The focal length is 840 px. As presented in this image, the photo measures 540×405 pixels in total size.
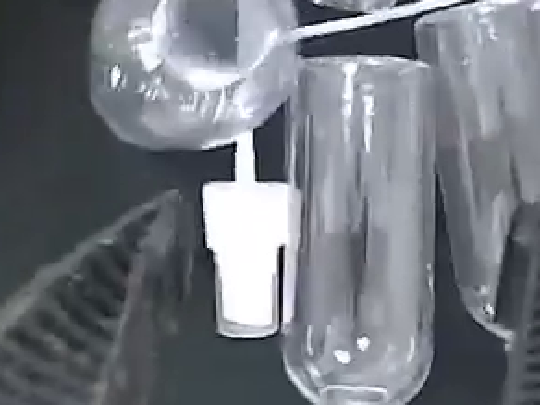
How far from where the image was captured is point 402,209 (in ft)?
0.736

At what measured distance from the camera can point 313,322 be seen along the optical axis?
0.752 feet

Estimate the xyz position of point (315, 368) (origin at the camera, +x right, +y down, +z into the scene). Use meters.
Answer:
(0.012, 0.044, 0.229)

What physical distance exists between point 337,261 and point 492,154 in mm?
54

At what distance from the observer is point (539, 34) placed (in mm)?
233

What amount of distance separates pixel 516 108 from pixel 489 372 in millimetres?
82

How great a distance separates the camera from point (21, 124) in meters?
0.232

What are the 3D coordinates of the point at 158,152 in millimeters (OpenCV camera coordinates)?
(-32, -14, 240)

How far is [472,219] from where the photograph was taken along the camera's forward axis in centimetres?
24.3

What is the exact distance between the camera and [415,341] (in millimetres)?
229

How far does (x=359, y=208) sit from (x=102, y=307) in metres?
0.122

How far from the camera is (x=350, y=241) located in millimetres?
224

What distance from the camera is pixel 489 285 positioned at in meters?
0.245

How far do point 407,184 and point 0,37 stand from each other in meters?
0.119

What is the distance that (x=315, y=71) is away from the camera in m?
0.225

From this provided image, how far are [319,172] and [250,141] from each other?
27 millimetres

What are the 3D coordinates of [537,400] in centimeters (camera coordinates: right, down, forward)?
(2.8, 2.1, 9.4)

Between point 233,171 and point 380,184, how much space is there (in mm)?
45
